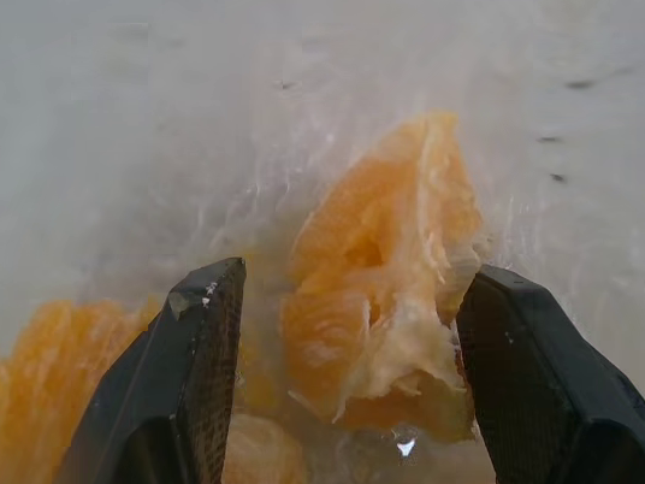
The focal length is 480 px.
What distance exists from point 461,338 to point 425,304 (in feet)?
0.048

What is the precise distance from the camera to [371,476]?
0.300 ft

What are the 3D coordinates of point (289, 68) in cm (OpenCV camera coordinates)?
(-0.9, -4.8, 12.9)

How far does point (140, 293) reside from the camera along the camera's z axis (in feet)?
0.374

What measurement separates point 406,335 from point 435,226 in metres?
0.022

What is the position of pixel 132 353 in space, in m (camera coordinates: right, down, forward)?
(-0.028, 0.017, 0.069)

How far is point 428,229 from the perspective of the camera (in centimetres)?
8.9

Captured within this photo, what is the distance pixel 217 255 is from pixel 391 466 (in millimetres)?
61

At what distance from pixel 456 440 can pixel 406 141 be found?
5.8 centimetres

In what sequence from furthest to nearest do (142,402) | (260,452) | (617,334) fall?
(617,334)
(260,452)
(142,402)

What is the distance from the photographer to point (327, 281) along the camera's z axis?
91 mm

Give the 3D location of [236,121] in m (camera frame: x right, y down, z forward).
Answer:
(-0.023, -0.032, 0.125)

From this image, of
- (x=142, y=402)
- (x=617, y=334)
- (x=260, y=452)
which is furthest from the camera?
(x=617, y=334)

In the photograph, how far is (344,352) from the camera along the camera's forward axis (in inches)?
3.36

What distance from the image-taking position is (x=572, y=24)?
0.134 meters

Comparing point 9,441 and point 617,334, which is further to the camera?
point 617,334

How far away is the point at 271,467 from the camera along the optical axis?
83 mm

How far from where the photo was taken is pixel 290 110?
0.411ft

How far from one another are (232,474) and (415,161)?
6.6 cm

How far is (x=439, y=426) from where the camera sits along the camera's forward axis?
0.087 m

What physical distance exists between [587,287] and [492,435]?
4.9cm

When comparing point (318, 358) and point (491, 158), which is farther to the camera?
point (491, 158)
